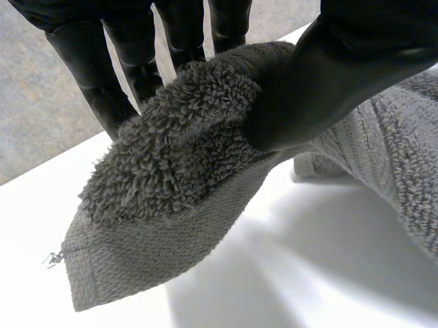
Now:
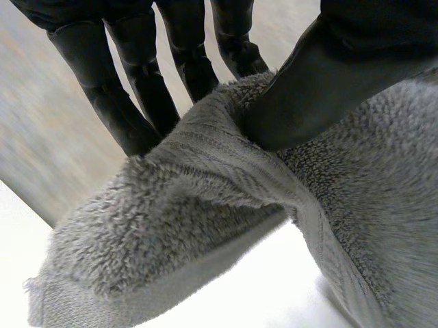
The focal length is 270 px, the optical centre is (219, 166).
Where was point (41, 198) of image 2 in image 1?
out of view
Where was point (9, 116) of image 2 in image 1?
out of view
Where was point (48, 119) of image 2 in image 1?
out of view
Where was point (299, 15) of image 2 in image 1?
out of view
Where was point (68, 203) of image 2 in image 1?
out of view
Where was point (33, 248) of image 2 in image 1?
out of view
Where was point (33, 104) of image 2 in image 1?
out of view
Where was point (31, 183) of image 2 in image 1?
out of view
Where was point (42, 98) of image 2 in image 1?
out of view
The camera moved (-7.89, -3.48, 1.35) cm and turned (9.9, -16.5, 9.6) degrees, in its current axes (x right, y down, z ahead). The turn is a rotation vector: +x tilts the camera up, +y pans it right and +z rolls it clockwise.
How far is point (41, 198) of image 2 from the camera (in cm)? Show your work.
In image 1: out of view, so can't triangulate
Estimated depth ~ 63.7 cm
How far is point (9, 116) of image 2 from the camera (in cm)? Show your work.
In image 1: out of view, so can't triangulate
Estimated depth ~ 59.6 cm
